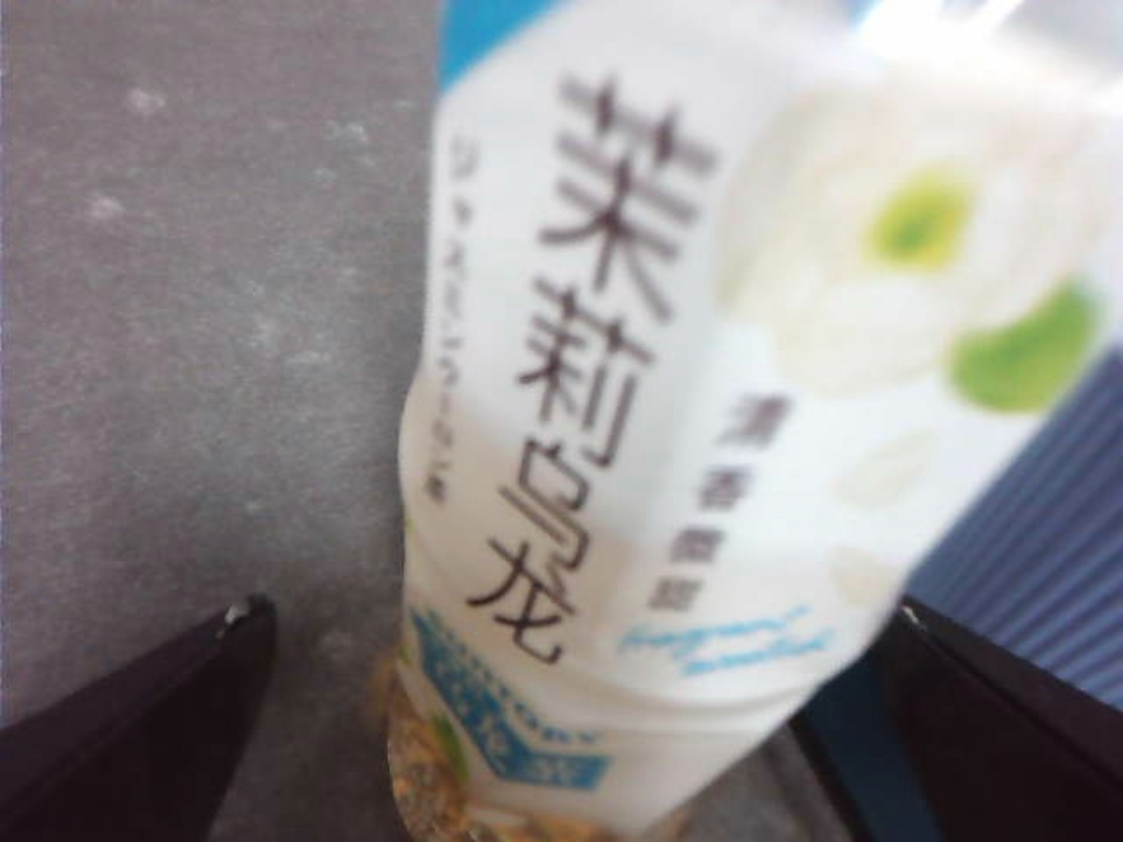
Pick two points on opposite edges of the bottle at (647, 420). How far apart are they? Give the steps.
Physical span: about 5.9 cm
Opposite edges: (402, 420), (1046, 420)
Span in pixels = 1046 - 402 = 644 px
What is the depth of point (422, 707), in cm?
12.1
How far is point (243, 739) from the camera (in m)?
0.11
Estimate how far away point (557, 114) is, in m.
0.05
